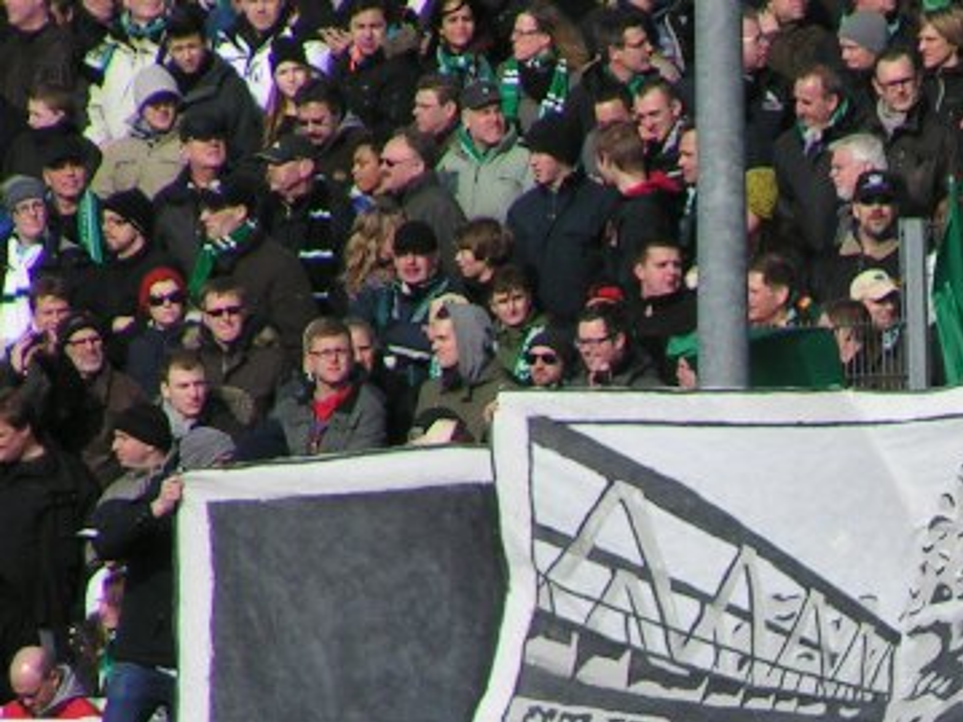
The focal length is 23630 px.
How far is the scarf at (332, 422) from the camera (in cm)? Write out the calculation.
Edge pixels: (332, 384), (332, 454)
True size ~ 27.3 cm
Size in the image = 454 - 384 = 70 px
Distance = focal length * true size / size in the image = 23630 * 27.3 / 70 = 9215.7 cm
